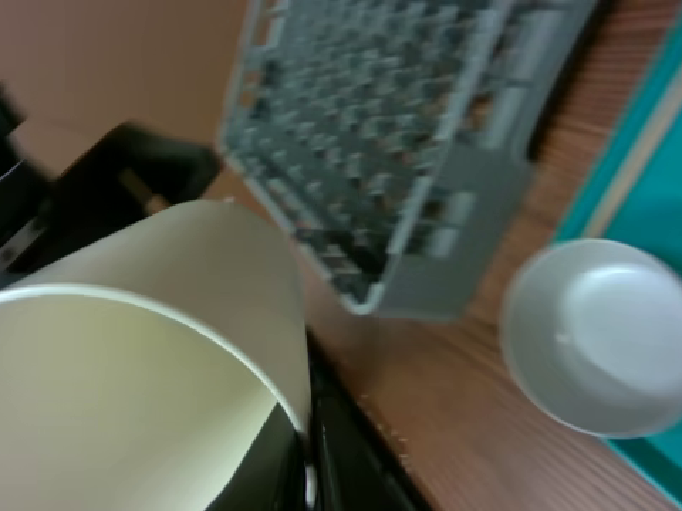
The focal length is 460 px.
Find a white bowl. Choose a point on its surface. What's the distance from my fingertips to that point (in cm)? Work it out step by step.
Where the fingertips would meet: at (306, 422), depth: about 9.5 cm
White bowl: at (605, 342), depth: about 31.5 cm
Forward = object depth - fingertip depth = 31.5 - 9.5 = 22.0 cm
Right of the fingertips: about 20.6 cm
Down from the fingertips: about 2.7 cm
Total distance = sqrt(forward^2 + right^2 + down^2) = sqrt(22.0^2 + 20.6^2 + 2.7^2) = 30.3 cm
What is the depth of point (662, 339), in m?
0.28
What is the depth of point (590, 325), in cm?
32.5
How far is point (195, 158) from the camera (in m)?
0.26
